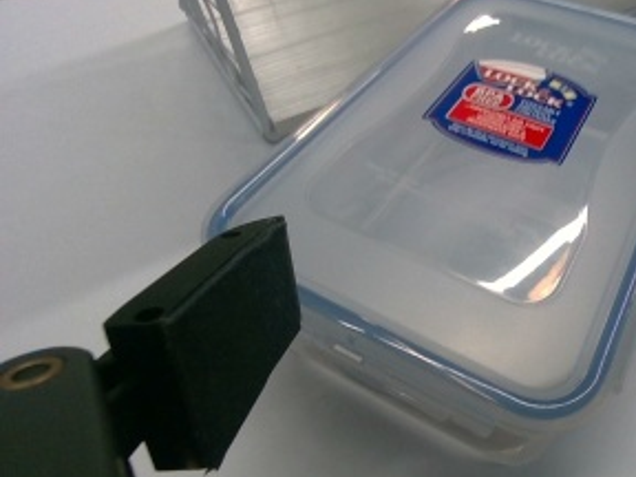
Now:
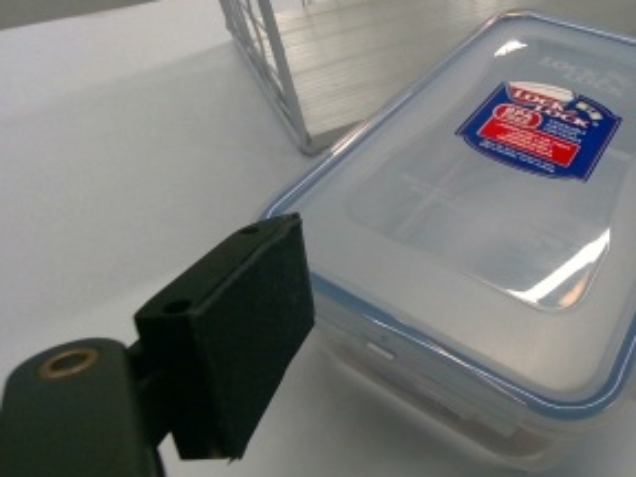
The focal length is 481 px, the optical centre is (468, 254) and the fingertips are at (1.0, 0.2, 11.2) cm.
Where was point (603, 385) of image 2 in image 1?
[583, 380]
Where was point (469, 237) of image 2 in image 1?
[439, 227]
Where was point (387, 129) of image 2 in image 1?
[351, 113]
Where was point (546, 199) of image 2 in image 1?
[519, 185]
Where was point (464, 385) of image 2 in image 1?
[437, 386]
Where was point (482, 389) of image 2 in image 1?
[456, 390]
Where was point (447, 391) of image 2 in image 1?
[419, 393]
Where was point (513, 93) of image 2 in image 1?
[483, 73]
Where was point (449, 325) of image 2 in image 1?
[419, 323]
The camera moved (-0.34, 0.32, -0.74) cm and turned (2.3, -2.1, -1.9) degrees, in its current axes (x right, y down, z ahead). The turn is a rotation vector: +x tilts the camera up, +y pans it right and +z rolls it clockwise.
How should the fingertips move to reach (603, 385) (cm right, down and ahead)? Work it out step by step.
Same point in image 1: (583, 380)
Lens distortion: small
Without the rotation = (583, 380) rotated by (-2.3, 2.1, 1.9) degrees = (599, 406)
Parallax in y = 406 − 385 = 21 px
Pixels from centre = 406 − 254 = 152 px
Depth = (focal length × move down − pixels from centre × move ahead) / parallax = (481 × 0.32 − 152 × (-0.74)) / 21 = (153.92 − (-112.48)) / 21 = 266.4 / 21 = 12.7 cm
Right of the camera = (x − centre x) × depth / focal length = (603 − 468) × 12.7 / 481 = 3.6 cm
Down from the camera = (y − centre y) × depth / focal length = (385 − 254) × 12.7 / 481 = 3.5 cm
From the fingertips = (right, down, depth) − fingertips = (3.6, 3.5, 12.7) − (1.0, 0.2, 11.2) = (2.6, 3.3, 1.5) cm
If I closed now, would that point be between the fingertips? no
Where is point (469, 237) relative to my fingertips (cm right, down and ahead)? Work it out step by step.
Same point in image 1: (439, 227)
Lens distortion: small
Without the rotation = (439, 227) rotated by (-2.3, 2.1, 1.9) degrees = (457, 246)
Parallax in x = 457 − 469 = -12 px
Pixels from centre = 457 − 468 = -11 px
Depth = (focal length × move right − pixels from centre × move ahead) / parallax = (481 × (-0.34) − (-11) × (-0.74)) / (-12) = (-163.54 − 8.14) / (-12) = -171.68 / (-12) = 14.3 cm
Right of the camera = (x − centre x) × depth / focal length = (469 − 468) × 14.3 / 481 = 0.0 cm
Down from the camera = (y − centre y) × depth / focal length = (237 − 254) × 14.3 / 481 = -0.5 cm
From the fingertips = (right, down, depth) − fingertips = (0.0, -0.5, 14.3) − (1.0, 0.2, 11.2) = (-1.0, -0.7, 3.1) cm
If I closed now, would that point be between the fingertips? no
